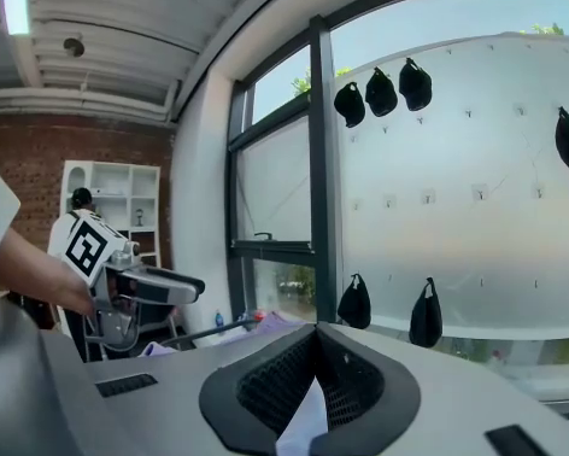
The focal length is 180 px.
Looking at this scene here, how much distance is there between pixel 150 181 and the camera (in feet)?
5.994

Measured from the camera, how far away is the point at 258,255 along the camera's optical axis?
49.23 inches

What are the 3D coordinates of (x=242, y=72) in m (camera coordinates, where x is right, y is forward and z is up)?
(-0.419, 1.386, 1.384)

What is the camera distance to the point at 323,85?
80.5cm

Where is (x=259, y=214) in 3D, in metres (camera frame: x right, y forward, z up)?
(-0.173, 1.287, 0.097)

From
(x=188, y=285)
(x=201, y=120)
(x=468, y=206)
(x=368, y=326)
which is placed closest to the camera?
(x=188, y=285)

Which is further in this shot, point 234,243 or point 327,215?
point 234,243

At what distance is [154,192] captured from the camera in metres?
1.860

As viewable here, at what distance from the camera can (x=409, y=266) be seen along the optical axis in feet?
2.114

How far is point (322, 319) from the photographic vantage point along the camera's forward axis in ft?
2.758

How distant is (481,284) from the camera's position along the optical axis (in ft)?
1.410

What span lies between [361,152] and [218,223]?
1151mm

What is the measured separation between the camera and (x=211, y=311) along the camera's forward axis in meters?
1.396

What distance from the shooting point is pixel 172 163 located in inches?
78.05

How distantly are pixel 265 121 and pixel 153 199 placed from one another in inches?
60.07

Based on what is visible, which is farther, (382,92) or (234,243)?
(234,243)

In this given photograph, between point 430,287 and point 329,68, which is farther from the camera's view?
point 329,68

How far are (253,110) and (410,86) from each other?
1242 millimetres

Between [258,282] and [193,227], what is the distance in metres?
0.661

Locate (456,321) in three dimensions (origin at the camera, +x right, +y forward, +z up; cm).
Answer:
(68.3, 48.7, -38.1)

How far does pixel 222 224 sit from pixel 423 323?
1.459 meters

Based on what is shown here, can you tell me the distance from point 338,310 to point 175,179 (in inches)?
78.93

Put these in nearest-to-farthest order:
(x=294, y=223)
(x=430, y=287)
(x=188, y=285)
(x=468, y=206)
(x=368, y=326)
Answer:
1. (x=188, y=285)
2. (x=468, y=206)
3. (x=430, y=287)
4. (x=368, y=326)
5. (x=294, y=223)
